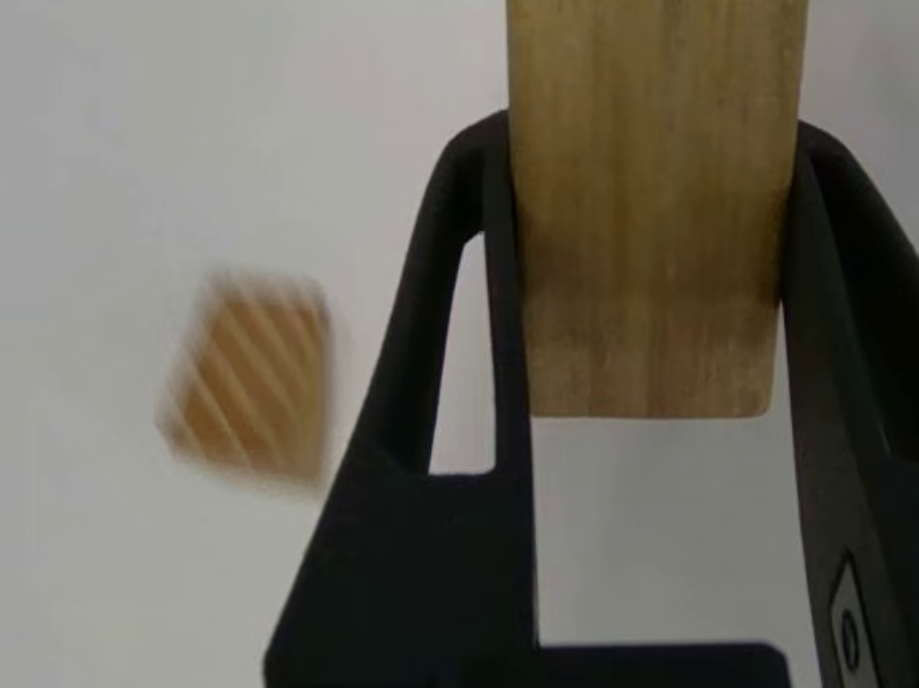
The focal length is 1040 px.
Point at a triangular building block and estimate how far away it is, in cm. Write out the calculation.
Location: (251, 377)
Edge pixels: (177, 358), (334, 393)
Apparent span = sqrt((334 - 177)**2 + (393 - 358)**2) = 161 px
Physical span ~ 3.6 cm
Distance = focal length * physical span / apparent span = 1040 * 3.6 / 161 = 23.3 cm
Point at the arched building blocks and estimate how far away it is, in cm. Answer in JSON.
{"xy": [658, 133], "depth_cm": 10.6}
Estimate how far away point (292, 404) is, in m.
0.224
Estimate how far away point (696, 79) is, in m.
0.104
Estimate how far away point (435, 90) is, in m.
0.199
